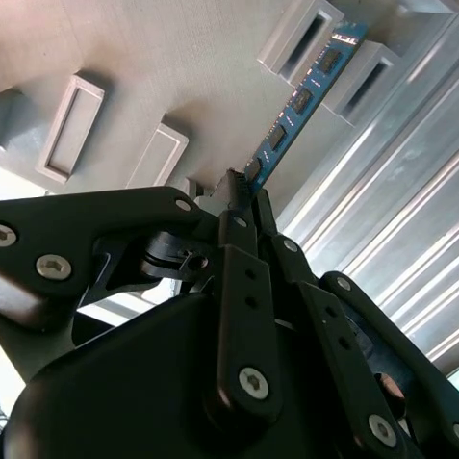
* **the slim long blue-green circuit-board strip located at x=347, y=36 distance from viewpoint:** 5.5 in
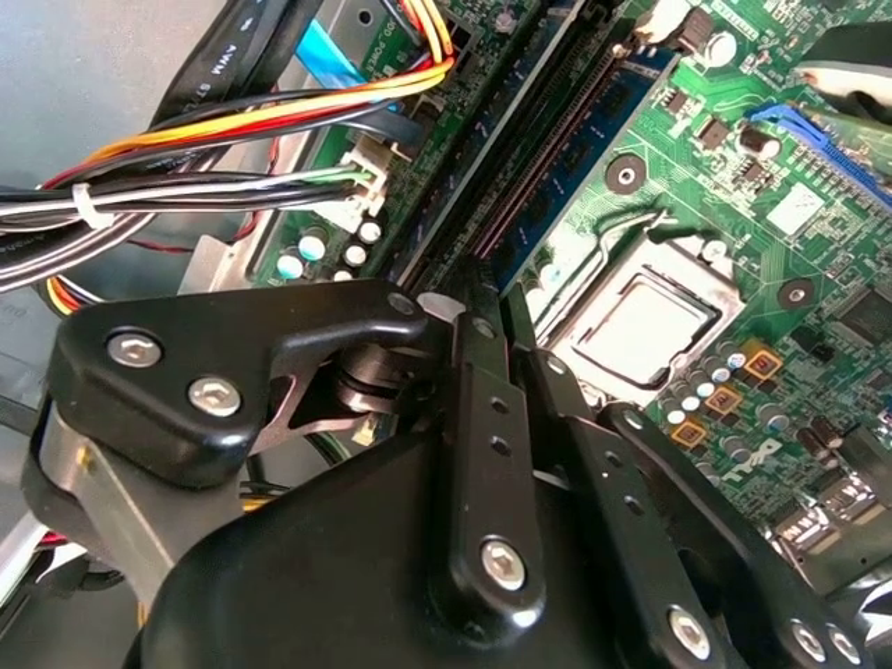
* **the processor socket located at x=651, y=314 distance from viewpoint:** 7.1 in
